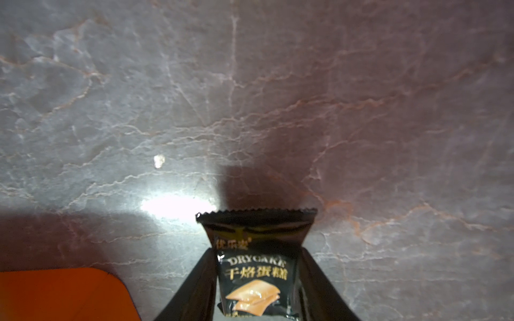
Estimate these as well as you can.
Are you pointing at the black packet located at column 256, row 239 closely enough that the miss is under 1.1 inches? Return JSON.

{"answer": true}

